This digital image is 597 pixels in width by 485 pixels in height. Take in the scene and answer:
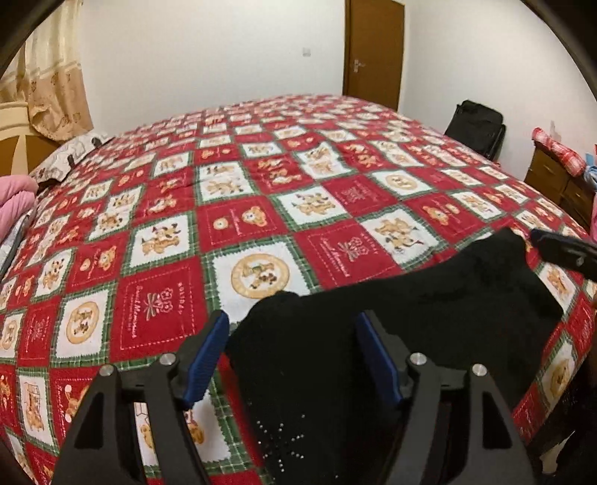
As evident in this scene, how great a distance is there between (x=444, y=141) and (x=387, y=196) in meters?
0.580

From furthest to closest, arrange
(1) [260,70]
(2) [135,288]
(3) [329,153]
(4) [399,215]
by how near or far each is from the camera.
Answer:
(1) [260,70] → (3) [329,153] → (4) [399,215] → (2) [135,288]

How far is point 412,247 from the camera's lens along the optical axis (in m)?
0.228

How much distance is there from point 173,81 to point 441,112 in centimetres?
275.0

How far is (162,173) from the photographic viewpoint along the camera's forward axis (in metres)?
0.372

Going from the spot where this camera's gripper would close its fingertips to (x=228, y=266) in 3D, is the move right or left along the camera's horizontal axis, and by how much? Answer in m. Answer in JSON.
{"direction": "left", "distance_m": 0.057}

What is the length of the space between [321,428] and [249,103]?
4.497 feet

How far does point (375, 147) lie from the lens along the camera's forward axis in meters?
0.448

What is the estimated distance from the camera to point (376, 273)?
0.205 meters

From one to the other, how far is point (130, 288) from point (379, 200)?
1.053ft

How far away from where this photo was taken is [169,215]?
0.876ft

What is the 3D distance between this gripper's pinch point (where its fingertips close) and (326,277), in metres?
0.077

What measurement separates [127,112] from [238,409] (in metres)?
2.305

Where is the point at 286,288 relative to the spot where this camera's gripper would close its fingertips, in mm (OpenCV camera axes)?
(-4, -7, 58)

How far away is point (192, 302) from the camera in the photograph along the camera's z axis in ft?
0.573

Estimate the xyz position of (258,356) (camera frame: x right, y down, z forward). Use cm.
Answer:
(-1.8, 5.7, 11.8)

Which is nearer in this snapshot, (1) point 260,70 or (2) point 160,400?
(2) point 160,400

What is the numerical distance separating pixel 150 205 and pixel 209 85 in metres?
1.977

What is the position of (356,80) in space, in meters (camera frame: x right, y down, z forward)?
(0.728, -1.937, 1.926)

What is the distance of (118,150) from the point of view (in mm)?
605

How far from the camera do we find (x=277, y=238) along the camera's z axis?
0.236 meters

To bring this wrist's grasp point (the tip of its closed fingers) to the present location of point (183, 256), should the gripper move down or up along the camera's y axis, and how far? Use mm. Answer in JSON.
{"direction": "up", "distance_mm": 33}

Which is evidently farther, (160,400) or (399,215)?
(399,215)

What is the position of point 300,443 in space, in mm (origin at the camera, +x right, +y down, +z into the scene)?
(4, 90, 82)

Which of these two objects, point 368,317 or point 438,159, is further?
point 438,159

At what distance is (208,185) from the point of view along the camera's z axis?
12.76 inches

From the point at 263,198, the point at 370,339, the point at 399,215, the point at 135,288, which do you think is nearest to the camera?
the point at 370,339
